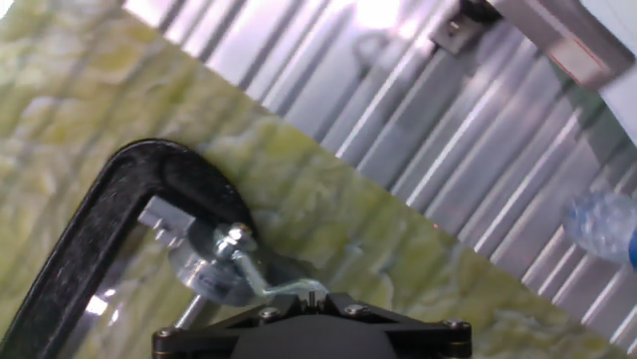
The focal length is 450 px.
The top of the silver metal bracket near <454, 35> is 1.5cm above the table.
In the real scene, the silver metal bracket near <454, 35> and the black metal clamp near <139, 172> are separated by 28.1cm, point to point.
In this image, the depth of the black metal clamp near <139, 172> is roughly 36.4cm.
